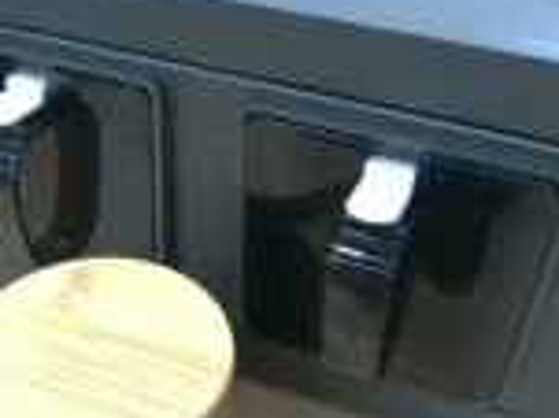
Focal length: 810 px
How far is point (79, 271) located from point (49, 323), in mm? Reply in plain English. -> A straight line from point (79, 271) to point (49, 323) would be 20 mm long.
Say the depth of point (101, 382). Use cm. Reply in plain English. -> Point (101, 382) is at a depth of 18.4 cm.
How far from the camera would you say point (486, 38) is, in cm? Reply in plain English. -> The camera sees point (486, 38) at a depth of 18.5 cm.
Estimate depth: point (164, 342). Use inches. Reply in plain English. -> Relative to the camera, point (164, 342) sits at a depth of 7.7 in.
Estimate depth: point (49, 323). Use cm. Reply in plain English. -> In this image, the depth of point (49, 323) is roughly 19.8 cm.
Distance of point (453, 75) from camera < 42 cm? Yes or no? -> Yes
